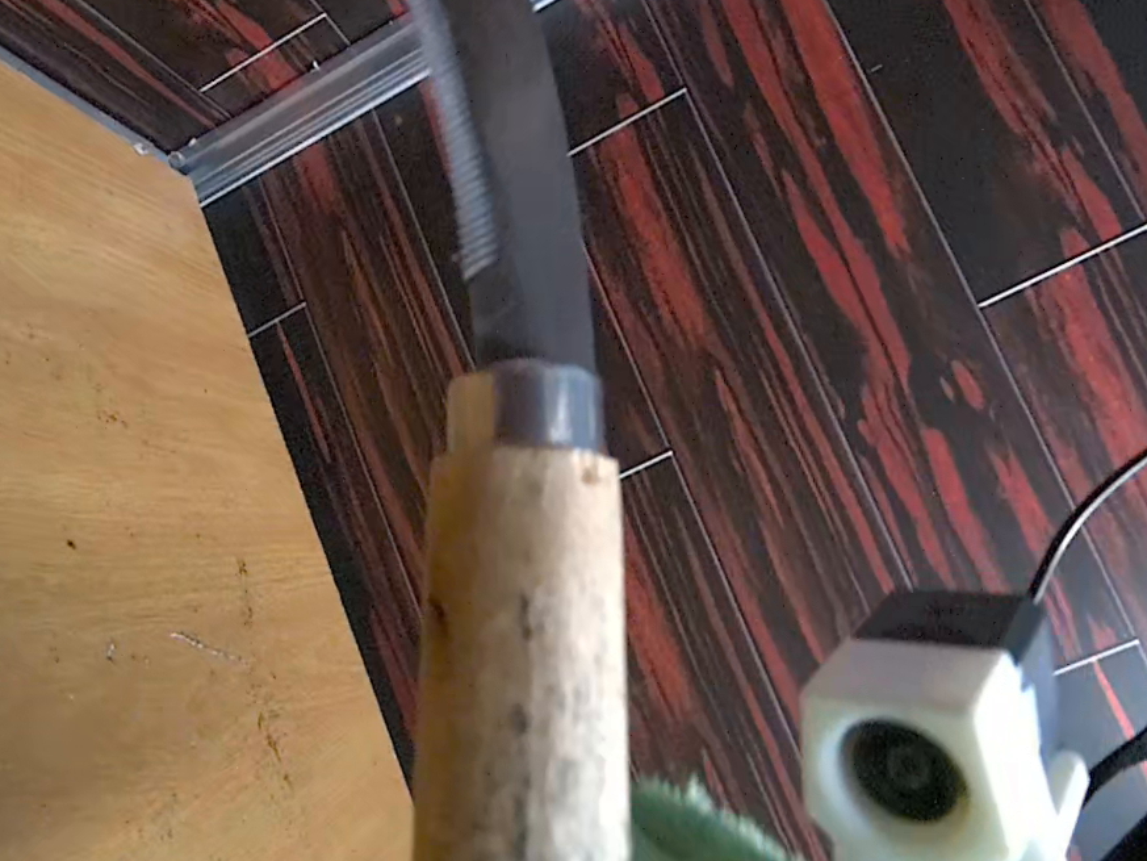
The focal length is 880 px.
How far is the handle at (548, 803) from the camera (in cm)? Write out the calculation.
Real size ~ 1.9 cm
Edges: (415, 803), (628, 804)
Apparent size = sqrt((628 - 415)**2 + (804 - 803)**2) = 213 px
Depth = focal length * real size / apparent size = 880 * 1.9 / 213 = 7.8 cm
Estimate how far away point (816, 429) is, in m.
0.615
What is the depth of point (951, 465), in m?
0.594
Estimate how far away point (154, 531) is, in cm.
46.8
